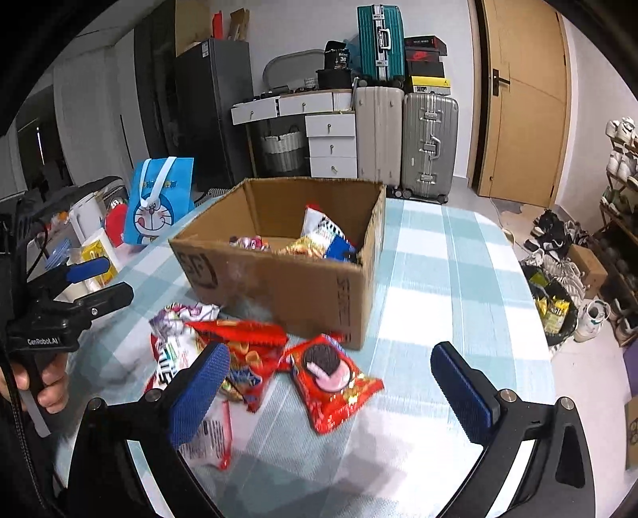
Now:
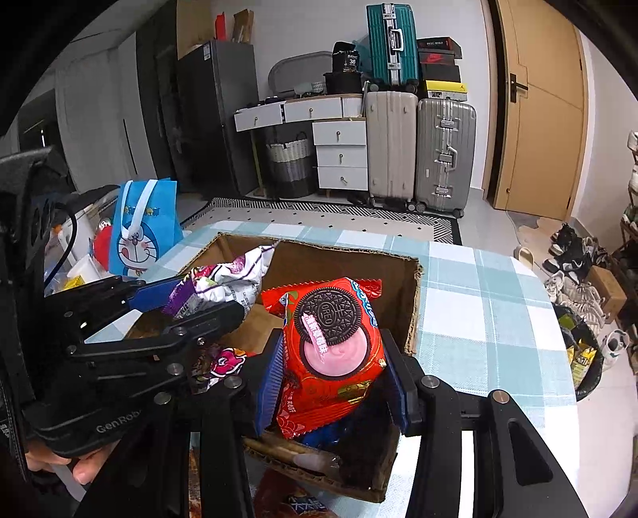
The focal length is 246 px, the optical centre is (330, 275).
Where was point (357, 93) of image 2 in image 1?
[347, 88]
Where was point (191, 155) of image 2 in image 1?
[188, 148]
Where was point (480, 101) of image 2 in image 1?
[464, 95]
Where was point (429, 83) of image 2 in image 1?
[414, 78]
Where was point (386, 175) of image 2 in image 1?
[374, 164]
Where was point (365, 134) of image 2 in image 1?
[354, 126]
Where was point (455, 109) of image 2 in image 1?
[438, 102]
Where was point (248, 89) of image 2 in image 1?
[243, 85]
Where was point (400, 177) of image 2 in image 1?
[387, 165]
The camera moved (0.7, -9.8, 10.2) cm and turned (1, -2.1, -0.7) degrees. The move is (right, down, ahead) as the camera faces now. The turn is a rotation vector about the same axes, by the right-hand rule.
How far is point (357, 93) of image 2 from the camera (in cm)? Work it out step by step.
Same point in image 1: (347, 88)
Lens distortion: too large to triangulate
Estimated depth ≈ 136.6 cm
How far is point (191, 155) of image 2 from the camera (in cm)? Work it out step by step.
Same point in image 1: (188, 148)
Lens distortion: too large to triangulate
Estimated depth ≈ 211.0 cm
